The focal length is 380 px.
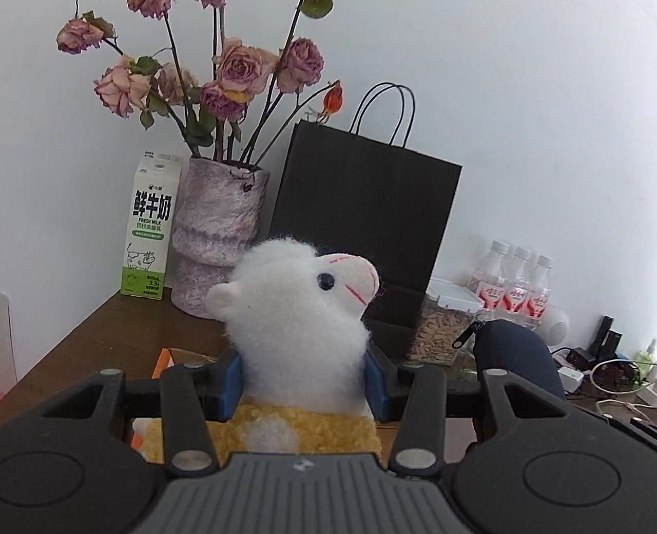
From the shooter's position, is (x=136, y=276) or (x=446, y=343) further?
(x=446, y=343)

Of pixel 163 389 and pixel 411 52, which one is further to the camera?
pixel 411 52

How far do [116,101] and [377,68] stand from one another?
1.379 ft

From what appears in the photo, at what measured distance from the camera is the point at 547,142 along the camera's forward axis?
639 millimetres

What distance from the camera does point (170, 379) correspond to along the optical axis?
3.56 inches

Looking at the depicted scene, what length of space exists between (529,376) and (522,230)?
1.882ft

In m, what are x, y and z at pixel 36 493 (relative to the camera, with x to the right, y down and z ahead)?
(-0.045, 0.037, 0.039)

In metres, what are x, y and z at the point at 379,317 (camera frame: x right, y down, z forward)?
(0.079, 0.078, 0.584)

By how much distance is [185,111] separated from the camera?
480mm

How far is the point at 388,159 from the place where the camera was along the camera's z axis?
536 mm

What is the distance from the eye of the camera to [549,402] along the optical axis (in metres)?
0.079

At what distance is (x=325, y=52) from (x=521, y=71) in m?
0.378

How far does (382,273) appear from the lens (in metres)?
0.567

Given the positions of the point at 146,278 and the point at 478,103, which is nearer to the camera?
the point at 146,278

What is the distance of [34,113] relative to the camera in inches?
21.60

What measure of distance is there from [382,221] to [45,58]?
719 millimetres

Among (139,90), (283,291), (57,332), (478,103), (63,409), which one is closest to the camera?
(63,409)

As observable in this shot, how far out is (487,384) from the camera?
0.303ft

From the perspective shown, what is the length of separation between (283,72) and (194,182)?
0.200 meters

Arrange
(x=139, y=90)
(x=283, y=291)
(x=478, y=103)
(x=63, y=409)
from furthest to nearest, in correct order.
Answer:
1. (x=478, y=103)
2. (x=139, y=90)
3. (x=283, y=291)
4. (x=63, y=409)

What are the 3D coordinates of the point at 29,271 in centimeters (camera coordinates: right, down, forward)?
(-63.5, 1.7, 63.5)

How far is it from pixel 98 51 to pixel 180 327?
530mm

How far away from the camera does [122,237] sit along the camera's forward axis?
0.634m
